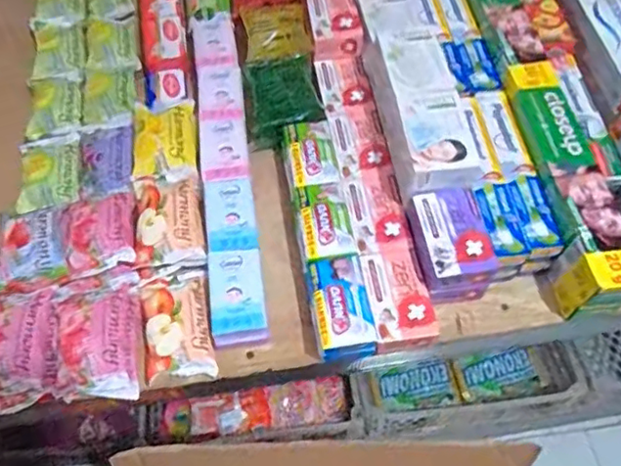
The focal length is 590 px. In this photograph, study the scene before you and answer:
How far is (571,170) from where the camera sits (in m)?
0.568

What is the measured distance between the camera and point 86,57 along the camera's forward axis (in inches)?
28.34

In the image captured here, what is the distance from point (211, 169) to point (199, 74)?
0.145m

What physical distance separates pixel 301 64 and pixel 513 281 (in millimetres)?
328

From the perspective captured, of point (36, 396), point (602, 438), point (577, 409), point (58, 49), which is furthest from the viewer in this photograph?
point (602, 438)

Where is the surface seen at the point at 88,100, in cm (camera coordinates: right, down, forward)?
(-26.2, -15.7, 68.5)

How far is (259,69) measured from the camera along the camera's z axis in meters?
0.683

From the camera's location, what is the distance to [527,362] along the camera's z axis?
1.182 metres

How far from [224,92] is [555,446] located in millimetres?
1066

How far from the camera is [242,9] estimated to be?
736mm

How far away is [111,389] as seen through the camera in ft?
1.661

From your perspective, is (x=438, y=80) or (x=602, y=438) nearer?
(x=438, y=80)

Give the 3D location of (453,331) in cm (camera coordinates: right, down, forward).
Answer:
(13.5, 9.4, 57.1)

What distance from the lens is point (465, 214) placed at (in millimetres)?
562

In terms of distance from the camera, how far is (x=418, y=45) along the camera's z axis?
2.068 feet

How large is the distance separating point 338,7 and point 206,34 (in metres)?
0.166

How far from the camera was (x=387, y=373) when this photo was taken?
3.823 ft

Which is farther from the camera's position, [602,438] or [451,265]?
[602,438]

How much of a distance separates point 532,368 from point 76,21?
1.009 meters

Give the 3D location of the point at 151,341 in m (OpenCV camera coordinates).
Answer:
(-0.145, 0.098, 0.529)

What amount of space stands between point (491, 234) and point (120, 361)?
0.351 metres

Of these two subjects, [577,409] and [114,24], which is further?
[577,409]

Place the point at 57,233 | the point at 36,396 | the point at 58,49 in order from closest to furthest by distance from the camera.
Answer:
1. the point at 36,396
2. the point at 57,233
3. the point at 58,49
